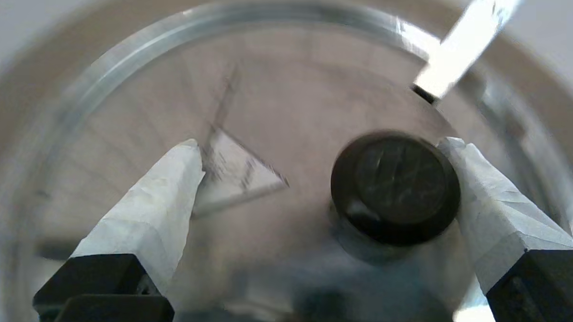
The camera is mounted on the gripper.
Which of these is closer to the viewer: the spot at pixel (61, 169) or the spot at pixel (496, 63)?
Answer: Closer: the spot at pixel (61, 169)
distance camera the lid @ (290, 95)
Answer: Roughly 0.164 metres from the viewpoint.
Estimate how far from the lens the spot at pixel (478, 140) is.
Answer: Somewhere near 0.158 metres.
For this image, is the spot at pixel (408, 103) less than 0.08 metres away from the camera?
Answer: No
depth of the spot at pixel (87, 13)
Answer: 0.171 metres.
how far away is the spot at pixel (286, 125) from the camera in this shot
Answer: Its depth is about 0.156 metres.
